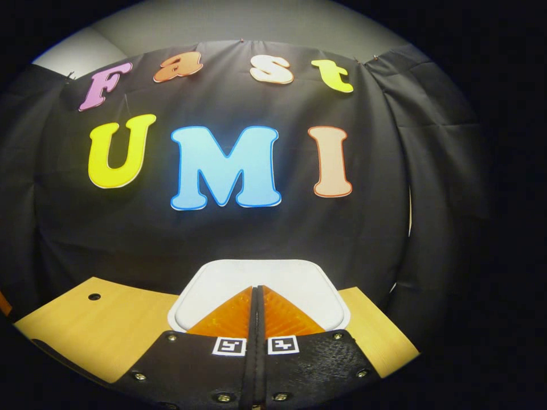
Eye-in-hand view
Out of point (321, 153) and point (297, 319), the one further from the camera is point (321, 153).
The photo places point (356, 168) at a depth of 24.7 inches.
The camera sees point (216, 79) at a depth of 19.7 inches.
In camera coordinates, point (254, 151) has a depth of 21.1 inches.
